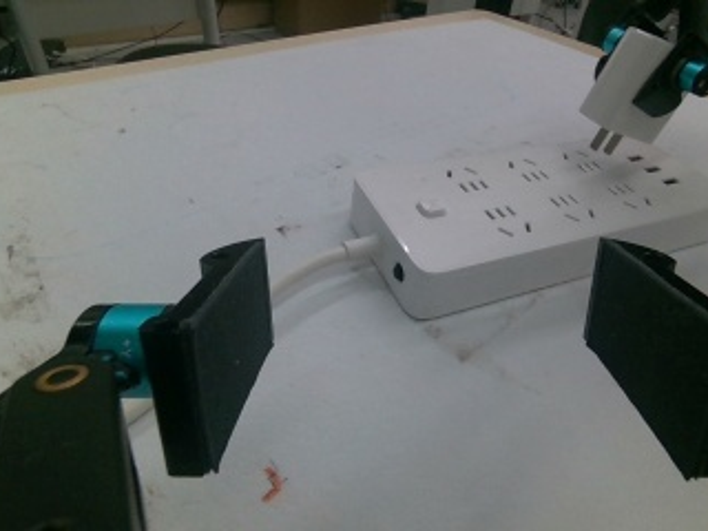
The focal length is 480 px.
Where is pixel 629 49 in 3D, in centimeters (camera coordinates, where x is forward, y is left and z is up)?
(24.0, -14.4, 11.3)

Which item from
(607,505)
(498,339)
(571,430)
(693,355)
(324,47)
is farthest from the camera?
(324,47)

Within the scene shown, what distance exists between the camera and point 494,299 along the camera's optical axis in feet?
0.75

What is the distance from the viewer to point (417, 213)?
231 mm

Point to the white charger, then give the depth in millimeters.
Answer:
(627, 87), 244 millimeters

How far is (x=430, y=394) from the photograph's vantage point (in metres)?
0.19

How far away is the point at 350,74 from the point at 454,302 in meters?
0.30

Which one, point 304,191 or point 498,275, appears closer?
point 498,275

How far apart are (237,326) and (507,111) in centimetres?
38.0

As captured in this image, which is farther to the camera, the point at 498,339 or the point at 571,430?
the point at 498,339

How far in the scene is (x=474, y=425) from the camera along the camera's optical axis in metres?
0.18

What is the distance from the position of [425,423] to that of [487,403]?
27 millimetres

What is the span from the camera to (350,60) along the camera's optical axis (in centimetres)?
47.3

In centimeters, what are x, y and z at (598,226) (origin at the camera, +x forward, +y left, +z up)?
(23.4, -12.4, 2.0)

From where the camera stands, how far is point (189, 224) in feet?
0.86

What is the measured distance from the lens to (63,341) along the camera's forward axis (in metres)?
0.20

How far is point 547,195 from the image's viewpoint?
0.827 feet

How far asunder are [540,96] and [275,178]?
286 millimetres
